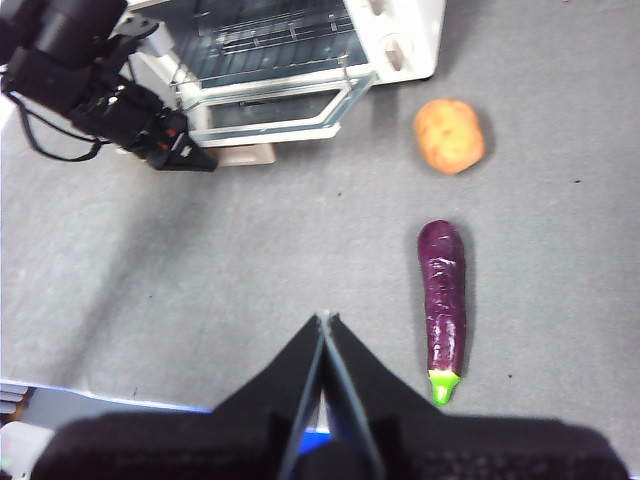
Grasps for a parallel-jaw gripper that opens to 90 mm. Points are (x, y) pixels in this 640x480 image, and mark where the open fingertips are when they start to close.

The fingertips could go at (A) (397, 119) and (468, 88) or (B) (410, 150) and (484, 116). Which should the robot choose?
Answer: B

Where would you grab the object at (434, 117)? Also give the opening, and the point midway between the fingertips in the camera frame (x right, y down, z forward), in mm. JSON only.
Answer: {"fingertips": [[411, 152], [489, 125]], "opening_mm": 83, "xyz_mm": [129, -106, 480]}

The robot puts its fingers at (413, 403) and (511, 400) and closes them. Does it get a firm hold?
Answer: No

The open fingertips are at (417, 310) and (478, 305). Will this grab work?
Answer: Yes

